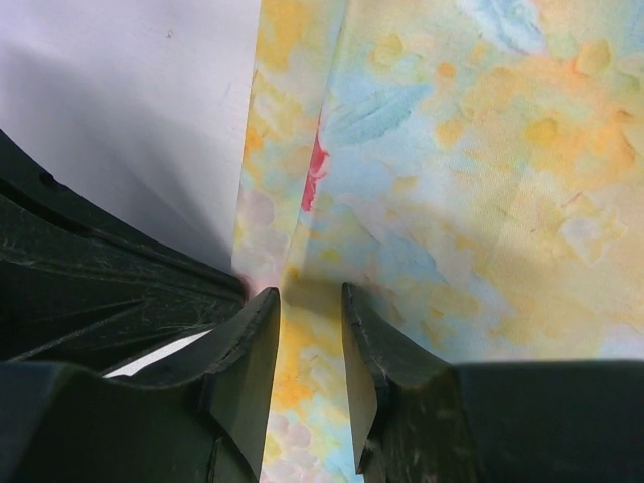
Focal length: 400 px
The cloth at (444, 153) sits 0.07 metres from the gripper's fingertips.
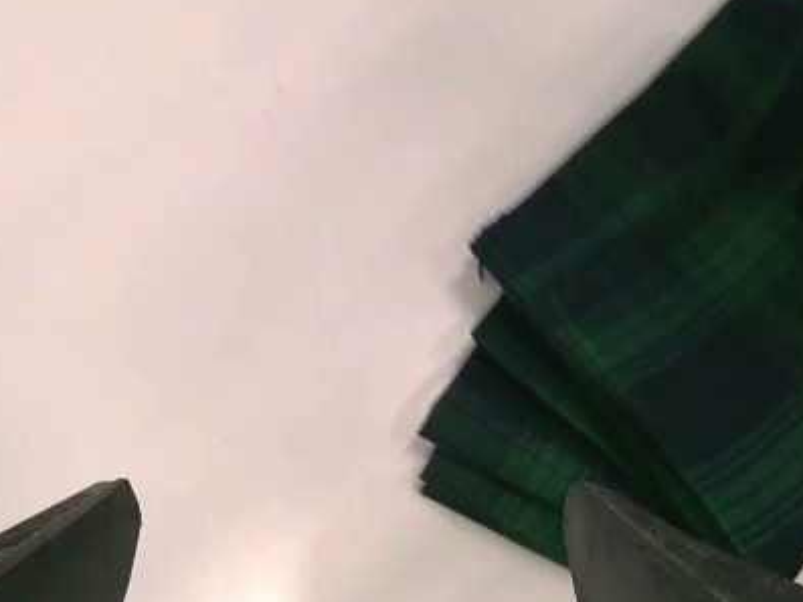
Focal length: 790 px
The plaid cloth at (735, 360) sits 0.26 metres from the gripper's fingertips.
